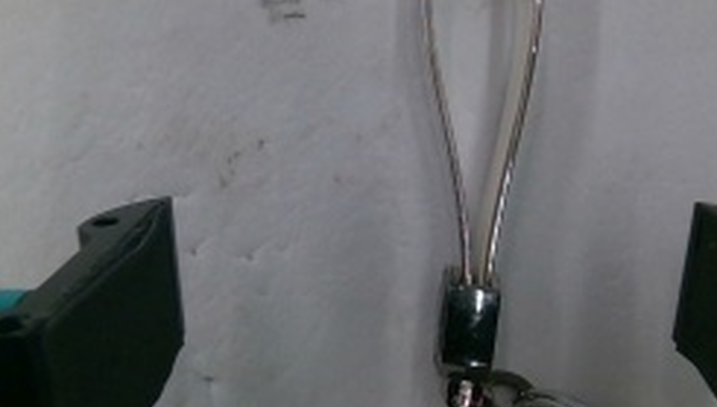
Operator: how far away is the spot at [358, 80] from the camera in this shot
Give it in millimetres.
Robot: 122 millimetres.
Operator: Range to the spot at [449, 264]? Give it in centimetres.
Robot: 11.9 centimetres.
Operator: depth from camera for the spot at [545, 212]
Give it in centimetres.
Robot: 11.8 centimetres.
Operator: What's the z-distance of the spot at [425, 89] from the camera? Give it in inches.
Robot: 4.8 inches.
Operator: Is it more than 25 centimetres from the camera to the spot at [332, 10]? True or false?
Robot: False.
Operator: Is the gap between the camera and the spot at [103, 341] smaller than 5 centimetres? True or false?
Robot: False.
